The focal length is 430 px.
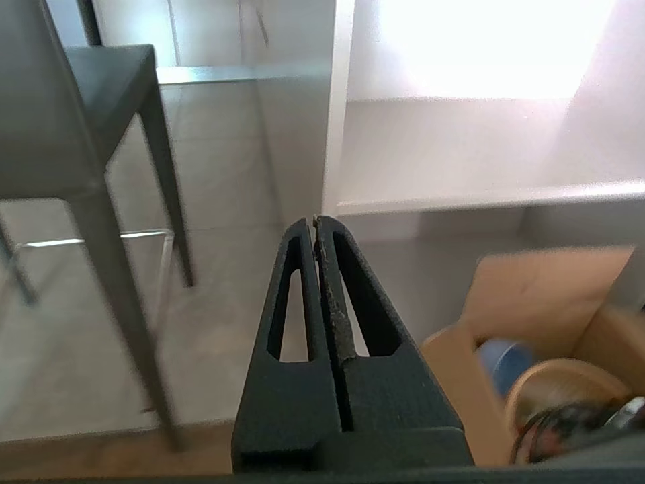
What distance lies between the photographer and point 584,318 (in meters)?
0.786

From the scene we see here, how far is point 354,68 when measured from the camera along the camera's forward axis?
2.559ft

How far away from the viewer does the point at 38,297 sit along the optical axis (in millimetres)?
999

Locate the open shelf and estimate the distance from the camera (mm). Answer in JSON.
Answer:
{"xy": [482, 47], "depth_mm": 800}

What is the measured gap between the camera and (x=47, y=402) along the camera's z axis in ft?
2.589

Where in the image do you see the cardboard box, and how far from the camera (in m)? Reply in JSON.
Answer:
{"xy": [548, 349], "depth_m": 0.828}

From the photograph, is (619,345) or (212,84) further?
(212,84)

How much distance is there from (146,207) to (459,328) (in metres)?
0.999

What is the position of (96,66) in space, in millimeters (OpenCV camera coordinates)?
(-325, -251, 591)

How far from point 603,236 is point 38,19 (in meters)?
0.938

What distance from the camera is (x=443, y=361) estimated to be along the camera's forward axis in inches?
27.45

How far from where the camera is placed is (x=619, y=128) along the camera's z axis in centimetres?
74.8

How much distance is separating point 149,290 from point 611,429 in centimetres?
93.3

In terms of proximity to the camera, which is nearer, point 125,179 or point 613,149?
point 613,149

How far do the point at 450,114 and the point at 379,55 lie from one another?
0.535 ft

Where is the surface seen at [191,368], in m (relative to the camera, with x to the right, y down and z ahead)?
(-0.272, 0.263, 0.873)

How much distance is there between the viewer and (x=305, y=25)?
0.563 m

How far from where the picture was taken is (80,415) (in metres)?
0.778

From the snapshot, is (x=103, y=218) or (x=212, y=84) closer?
(x=103, y=218)
